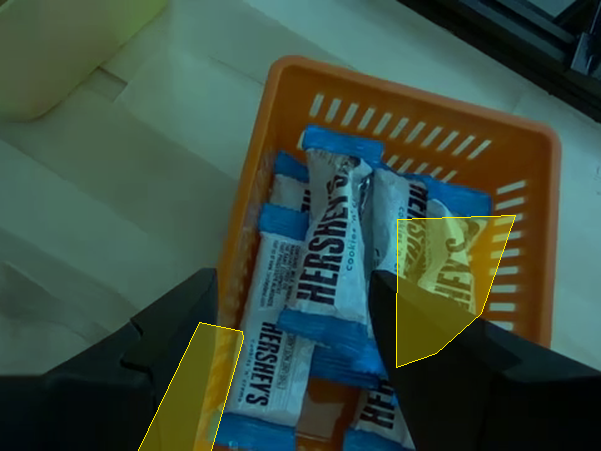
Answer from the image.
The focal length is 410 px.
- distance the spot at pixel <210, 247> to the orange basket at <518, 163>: 13.4 cm
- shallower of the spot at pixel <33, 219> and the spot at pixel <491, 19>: The spot at pixel <33, 219>
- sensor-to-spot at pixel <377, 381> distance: 16.8 cm
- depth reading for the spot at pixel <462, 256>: 15.9 cm
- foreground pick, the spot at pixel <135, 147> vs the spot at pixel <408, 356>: The spot at pixel <408, 356>
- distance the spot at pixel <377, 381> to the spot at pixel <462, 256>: 6.0 cm
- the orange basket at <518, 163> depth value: 17.0 cm
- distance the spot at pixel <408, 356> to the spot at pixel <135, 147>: 15.7 cm
